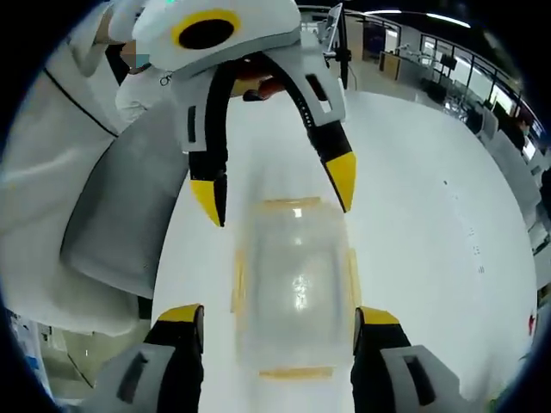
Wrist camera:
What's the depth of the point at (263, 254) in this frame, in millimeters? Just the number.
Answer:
249
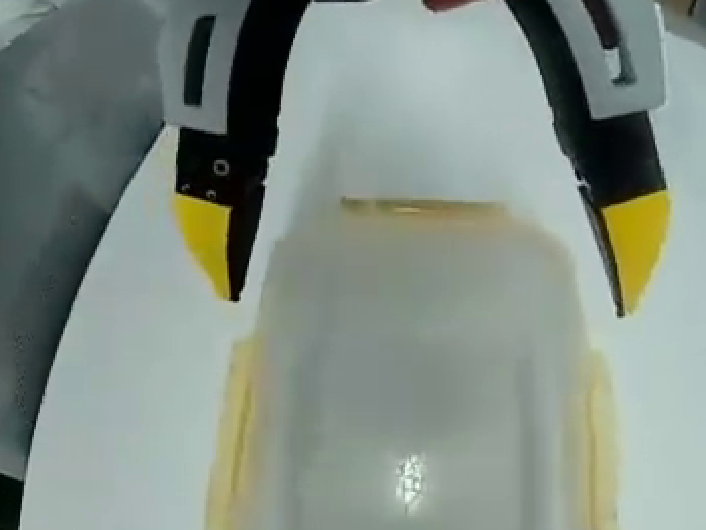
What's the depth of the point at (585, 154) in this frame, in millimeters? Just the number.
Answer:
91
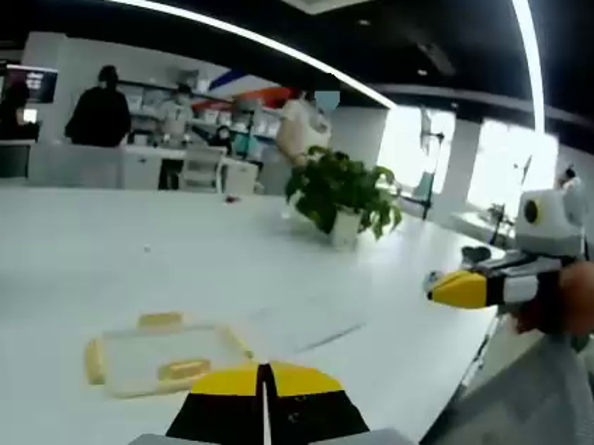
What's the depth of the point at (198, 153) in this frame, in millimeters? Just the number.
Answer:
3001
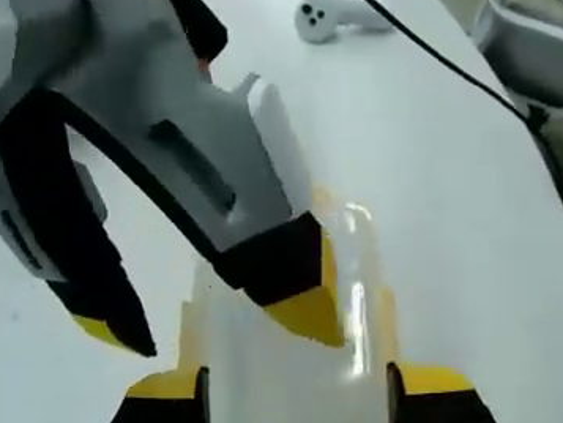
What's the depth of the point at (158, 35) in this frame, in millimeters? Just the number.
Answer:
49
